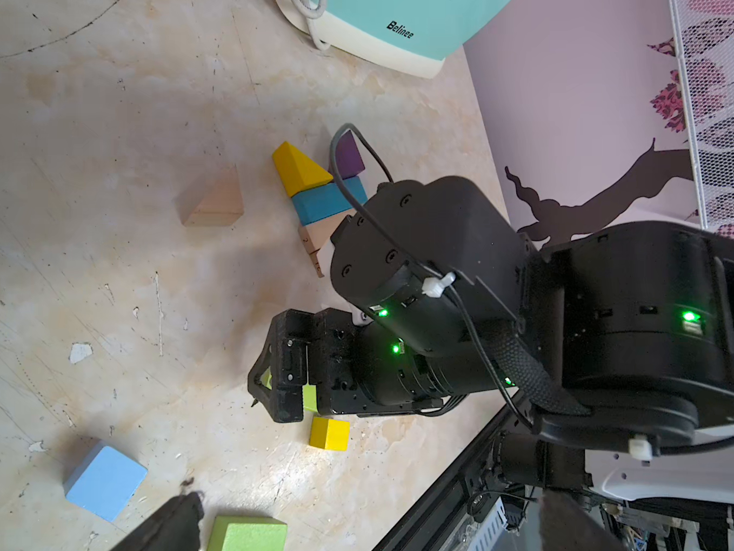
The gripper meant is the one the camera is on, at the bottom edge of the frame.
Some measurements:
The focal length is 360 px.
Is the gripper going to be short of the purple block at (350, 163) even after moving 30 inches in the direction it points? Reply YES or NO.
Answer:
NO
Which way should the end effector shift to line up with the light blue block at (101, 485), left or right? Answer in a sentence.
Answer:
In the photo, the light blue block at (101, 485) is found to the left of the gripper.
Quick check: fingertips to the light blue block at (101, 485), along the approach axis, how far? Answer in a sentence.
Answer:
The axial distance from the jaws to the light blue block at (101, 485) is 3.2 inches.
Looking at the wrist camera feed, what's the up/down separation between the purple block at (350, 163) and the gripper's pointing line? Answer in a sentence.
Answer:
To bring the jaws onto the purple block at (350, 163) vertically in the wrist view, the gripper should travel 1.8 inches up.
